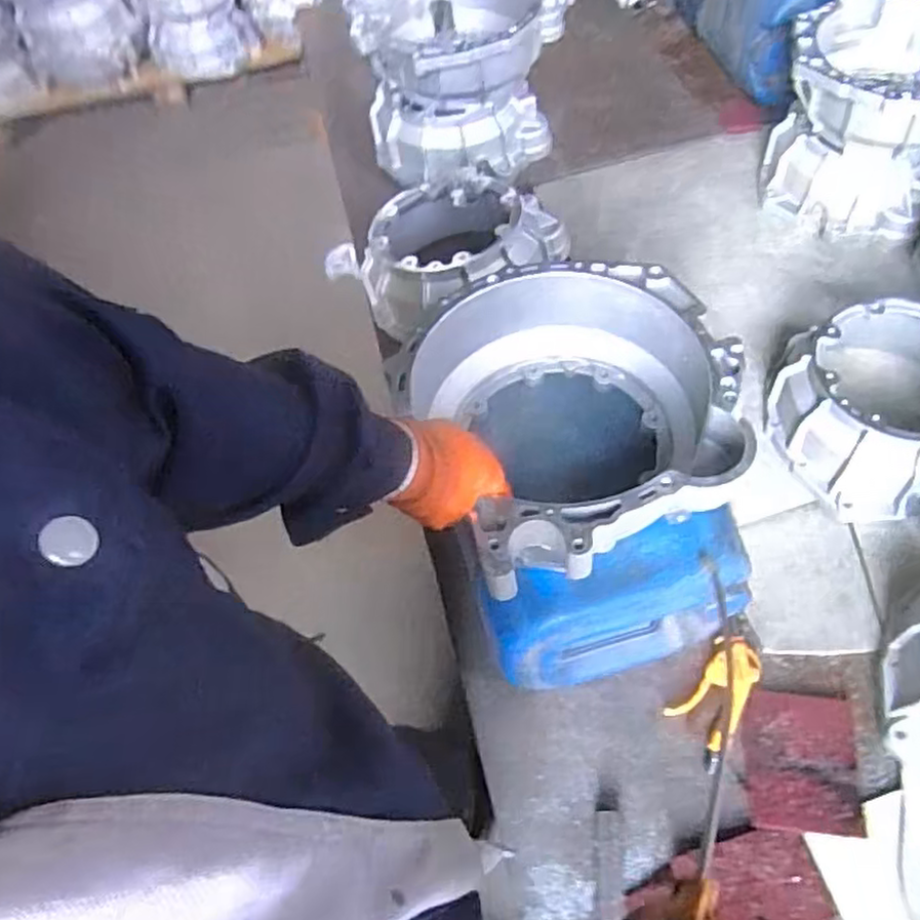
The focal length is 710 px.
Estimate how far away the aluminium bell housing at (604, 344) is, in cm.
73.9
